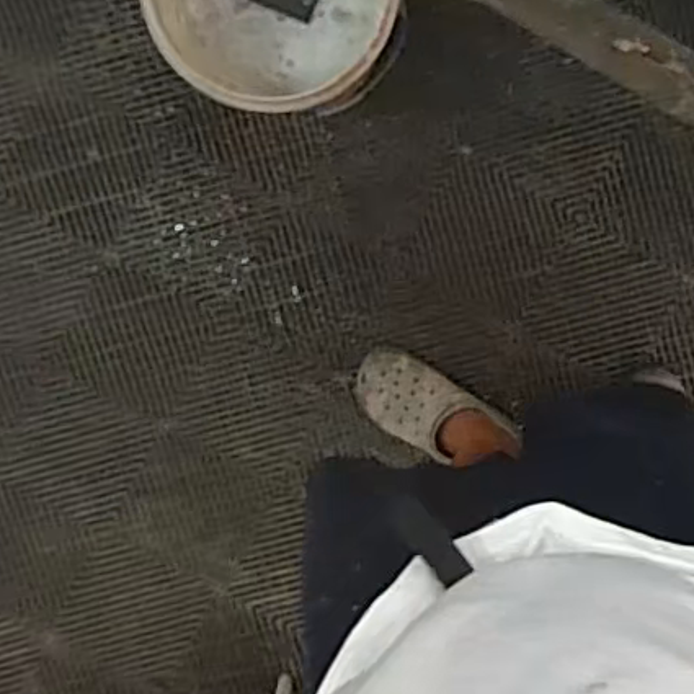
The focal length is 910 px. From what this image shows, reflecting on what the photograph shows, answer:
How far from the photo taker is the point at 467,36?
1.330 m

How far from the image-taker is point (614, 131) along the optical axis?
1349 mm

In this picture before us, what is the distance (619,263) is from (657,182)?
137mm

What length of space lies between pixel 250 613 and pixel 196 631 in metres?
0.095

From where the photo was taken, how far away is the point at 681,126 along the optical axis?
1.345 meters

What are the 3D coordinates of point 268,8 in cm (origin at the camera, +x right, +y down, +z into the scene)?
(-10.6, -45.8, 122.7)

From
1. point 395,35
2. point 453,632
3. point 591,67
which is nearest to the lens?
point 453,632

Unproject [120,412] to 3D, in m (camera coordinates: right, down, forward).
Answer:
(-0.357, 0.102, 1.466)

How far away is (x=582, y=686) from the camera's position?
1.225 ft

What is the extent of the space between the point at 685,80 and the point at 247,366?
2.667 feet

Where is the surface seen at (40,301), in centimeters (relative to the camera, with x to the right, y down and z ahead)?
(-47.0, -7.1, 142.9)

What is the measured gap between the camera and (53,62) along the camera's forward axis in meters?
1.401

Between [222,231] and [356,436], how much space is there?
0.390 meters

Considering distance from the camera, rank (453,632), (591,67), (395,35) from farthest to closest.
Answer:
1. (591,67)
2. (395,35)
3. (453,632)

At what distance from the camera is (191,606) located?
1517mm

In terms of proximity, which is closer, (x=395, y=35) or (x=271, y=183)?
(x=395, y=35)

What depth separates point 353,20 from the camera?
123.2cm

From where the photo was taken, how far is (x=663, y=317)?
1.404 metres

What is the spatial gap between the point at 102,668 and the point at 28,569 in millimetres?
209

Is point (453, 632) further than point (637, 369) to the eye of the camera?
No

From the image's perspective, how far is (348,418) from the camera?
147.7 cm

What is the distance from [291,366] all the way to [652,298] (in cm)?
58.3

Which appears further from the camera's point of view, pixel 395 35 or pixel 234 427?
pixel 234 427
